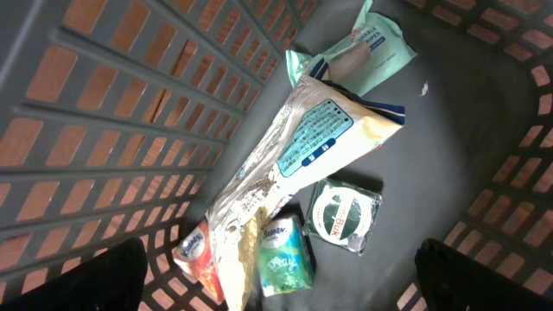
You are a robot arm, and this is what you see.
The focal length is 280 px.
Which is farther from the robot gripper's fingertips: the teal tissue pack seen at (x=285, y=260), or the green wipes pack seen at (x=367, y=47)?
The green wipes pack
Toward which side of the frame must the round green label seen at (x=345, y=214) be moved to get to the orange tissue pack seen at (x=203, y=260)? Say left or right.
Left
To reach the blue label seen at (x=302, y=150), which vertical direction in the picture must the orange tissue pack seen at (x=203, y=260) travel?
Up
Which side of the blue label seen at (x=302, y=150) are the jaws on in the picture, left or right?
Left
The blue label seen at (x=302, y=150) stays put while the orange tissue pack seen at (x=203, y=260) is moved to it. Is that move closer to the camera or farther from the camera?
Closer
in the picture, is the blue label seen at (x=302, y=150) down or up relative to the round green label seen at (x=345, y=214)?
Up
